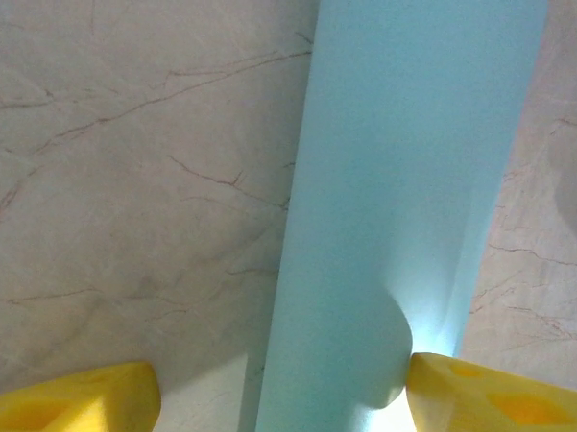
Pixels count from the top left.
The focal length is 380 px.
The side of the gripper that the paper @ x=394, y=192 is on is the right.
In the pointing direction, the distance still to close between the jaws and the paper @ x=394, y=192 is 1 cm.
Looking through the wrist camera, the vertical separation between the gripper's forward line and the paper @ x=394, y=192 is 4 cm up.
